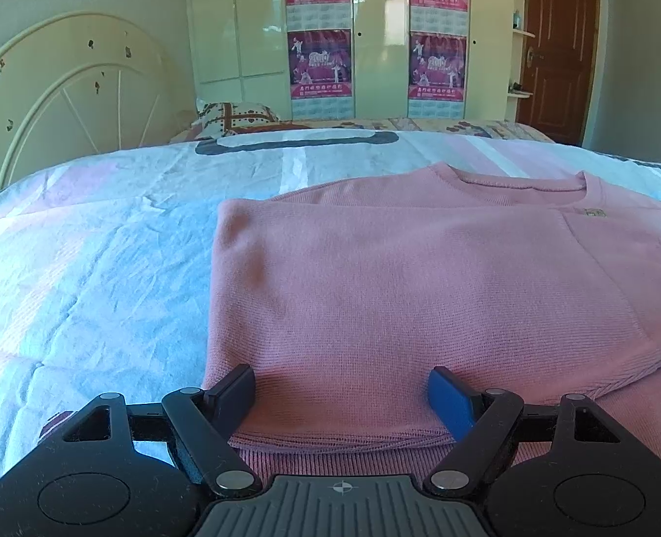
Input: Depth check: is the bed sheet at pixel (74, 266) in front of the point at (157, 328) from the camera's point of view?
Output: Nope
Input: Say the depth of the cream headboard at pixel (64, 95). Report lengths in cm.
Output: About 74.8cm
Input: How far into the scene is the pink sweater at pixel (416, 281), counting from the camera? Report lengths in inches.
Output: About 7.4in
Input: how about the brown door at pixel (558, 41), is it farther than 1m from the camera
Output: Yep
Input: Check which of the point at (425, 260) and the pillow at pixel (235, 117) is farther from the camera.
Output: The pillow at pixel (235, 117)
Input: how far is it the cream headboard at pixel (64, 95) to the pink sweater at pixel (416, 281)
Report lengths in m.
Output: About 1.100m
